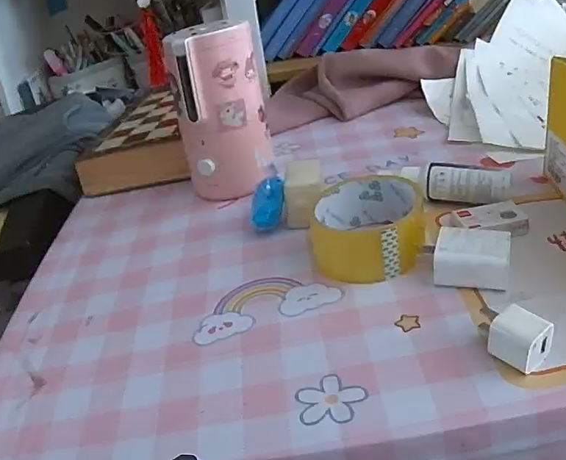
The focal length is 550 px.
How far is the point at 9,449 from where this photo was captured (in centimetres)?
30.6

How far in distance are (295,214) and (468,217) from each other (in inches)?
5.47

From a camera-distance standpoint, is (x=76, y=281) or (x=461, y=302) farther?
(x=76, y=281)

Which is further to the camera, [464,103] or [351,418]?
[464,103]

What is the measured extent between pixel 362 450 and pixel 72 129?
542mm

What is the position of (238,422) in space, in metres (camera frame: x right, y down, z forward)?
(-0.027, 0.105, 0.292)

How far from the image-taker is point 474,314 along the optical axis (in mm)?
331

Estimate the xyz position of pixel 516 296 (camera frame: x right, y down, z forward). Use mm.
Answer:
(154, 42, 339)

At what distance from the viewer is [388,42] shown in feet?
2.68

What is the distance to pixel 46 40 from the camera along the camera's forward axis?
953 millimetres

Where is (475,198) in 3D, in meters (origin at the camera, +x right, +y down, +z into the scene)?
(0.157, -0.029, 0.434)

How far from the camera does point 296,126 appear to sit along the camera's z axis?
674 mm

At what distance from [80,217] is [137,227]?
0.314 feet

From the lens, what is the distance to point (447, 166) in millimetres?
445

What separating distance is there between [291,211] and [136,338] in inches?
6.32

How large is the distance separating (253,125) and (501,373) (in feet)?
1.06

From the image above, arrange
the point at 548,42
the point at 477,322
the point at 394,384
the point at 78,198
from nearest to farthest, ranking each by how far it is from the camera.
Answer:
the point at 394,384 → the point at 477,322 → the point at 78,198 → the point at 548,42

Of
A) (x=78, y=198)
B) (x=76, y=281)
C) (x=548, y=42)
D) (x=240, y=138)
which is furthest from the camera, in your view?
(x=548, y=42)

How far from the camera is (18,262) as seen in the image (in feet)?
1.79

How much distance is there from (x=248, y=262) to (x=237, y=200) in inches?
4.41

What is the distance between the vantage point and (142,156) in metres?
0.58

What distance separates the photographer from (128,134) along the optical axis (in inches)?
24.55
